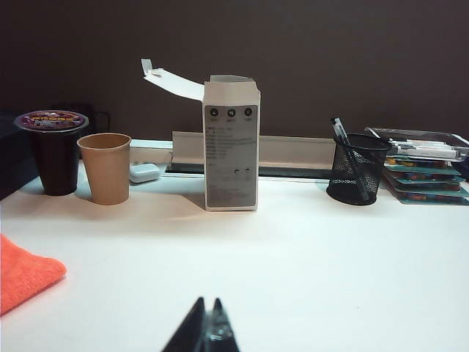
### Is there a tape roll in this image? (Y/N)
N

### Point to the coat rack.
not in view

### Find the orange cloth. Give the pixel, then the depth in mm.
(26, 272), 339 mm

